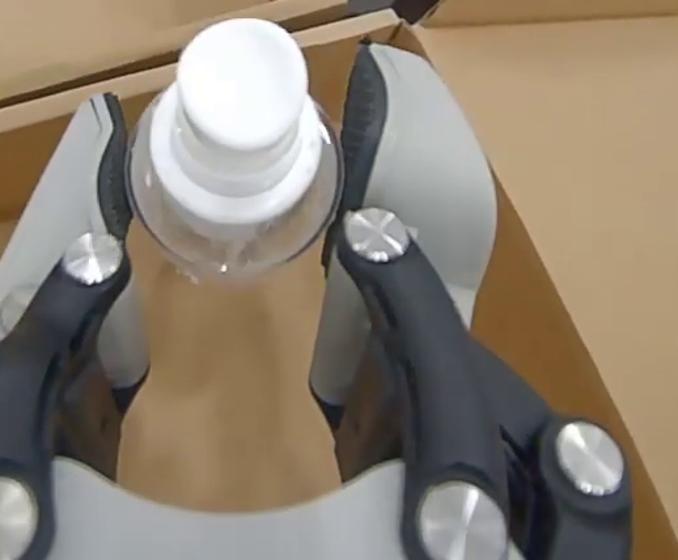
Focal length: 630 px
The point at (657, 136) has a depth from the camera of 271 millimetres.
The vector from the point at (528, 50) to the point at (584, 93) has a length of 30 millimetres.
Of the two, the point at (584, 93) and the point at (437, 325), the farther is the point at (584, 93).
